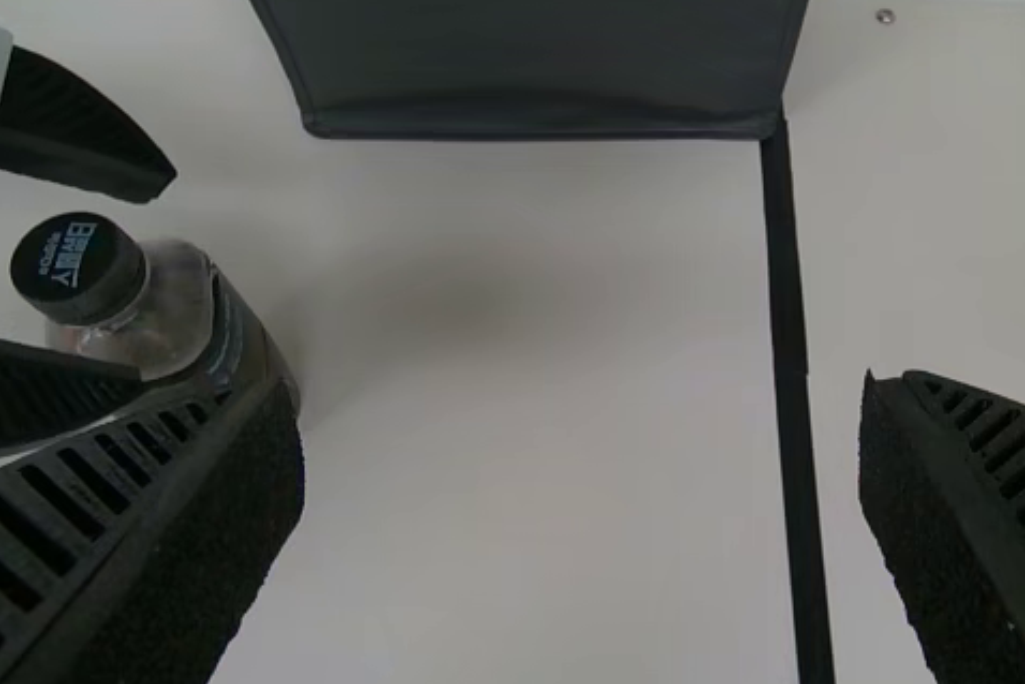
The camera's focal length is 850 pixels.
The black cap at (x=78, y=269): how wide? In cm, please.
around 4.2 centimetres
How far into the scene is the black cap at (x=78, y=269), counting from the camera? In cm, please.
around 29.9 centimetres
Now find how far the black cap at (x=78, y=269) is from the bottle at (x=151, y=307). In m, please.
around 0.033 metres
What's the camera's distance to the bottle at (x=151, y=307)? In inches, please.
around 12.9 inches
